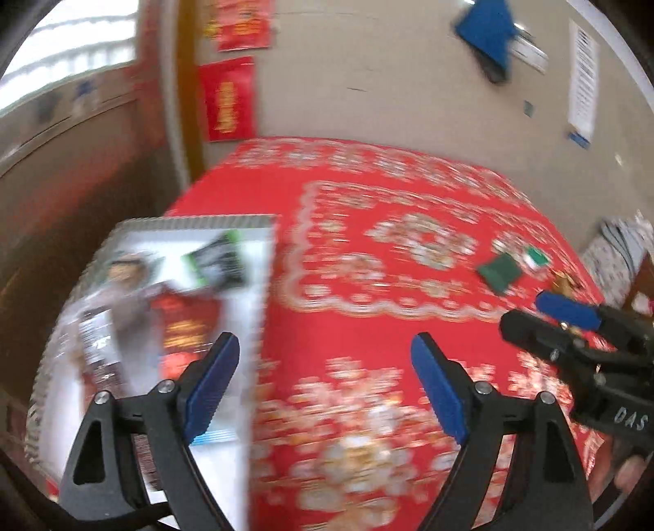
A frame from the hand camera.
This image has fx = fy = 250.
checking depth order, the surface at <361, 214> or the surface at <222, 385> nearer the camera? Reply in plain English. The surface at <222, 385>.
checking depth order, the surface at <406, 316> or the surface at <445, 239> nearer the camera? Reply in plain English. The surface at <406, 316>.
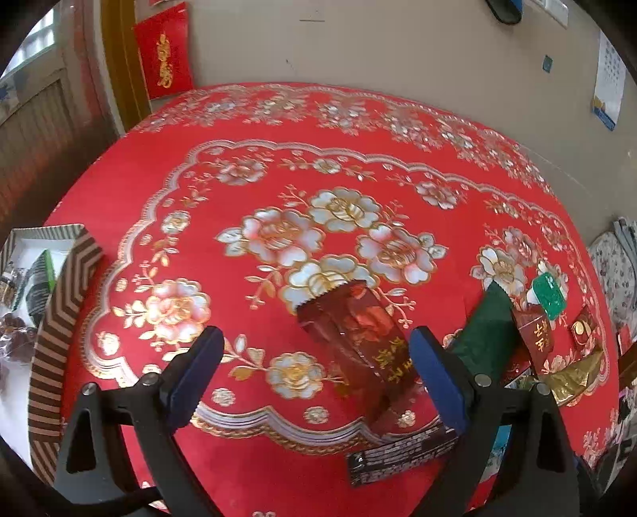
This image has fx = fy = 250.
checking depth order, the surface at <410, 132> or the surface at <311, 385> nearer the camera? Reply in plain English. The surface at <311, 385>.
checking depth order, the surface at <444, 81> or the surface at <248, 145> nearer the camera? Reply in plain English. The surface at <248, 145>.
